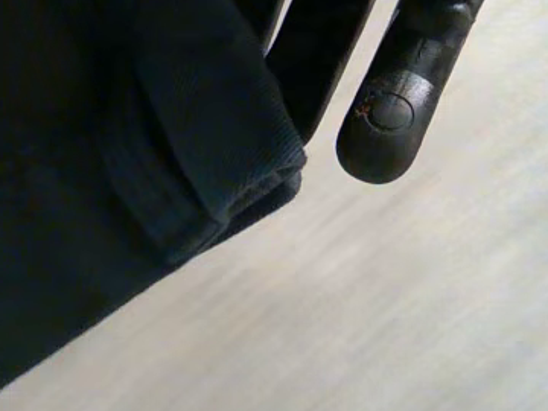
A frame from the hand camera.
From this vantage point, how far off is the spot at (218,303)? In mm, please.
533mm
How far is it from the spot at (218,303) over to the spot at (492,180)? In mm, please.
274mm
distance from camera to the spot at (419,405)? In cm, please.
54.2cm
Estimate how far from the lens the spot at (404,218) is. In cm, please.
56.7cm
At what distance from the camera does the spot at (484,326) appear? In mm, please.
564mm
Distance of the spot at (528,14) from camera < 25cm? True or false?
false
